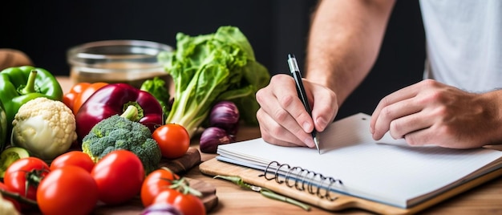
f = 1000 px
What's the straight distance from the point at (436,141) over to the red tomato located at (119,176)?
~0.39 m
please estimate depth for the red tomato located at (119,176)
~1.11 m
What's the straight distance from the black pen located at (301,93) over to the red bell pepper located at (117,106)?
~0.24 m
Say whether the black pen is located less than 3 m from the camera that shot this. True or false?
true
